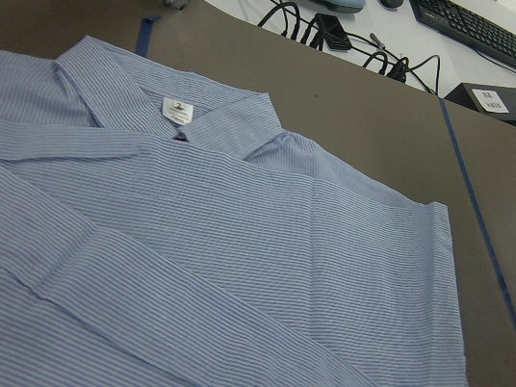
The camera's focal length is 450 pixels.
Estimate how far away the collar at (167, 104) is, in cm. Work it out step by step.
True size ~ 18.2 cm
Edge pixels: (57, 69), (272, 138)
Size in pixels = sqrt((272 - 57)**2 + (138 - 69)**2) = 226 px
Distance = focal length * true size / size in pixels = 450 * 18.2 / 226 = 36.2 cm
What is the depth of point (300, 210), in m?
0.39
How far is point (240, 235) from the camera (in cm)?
35.0
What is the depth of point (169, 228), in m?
0.32
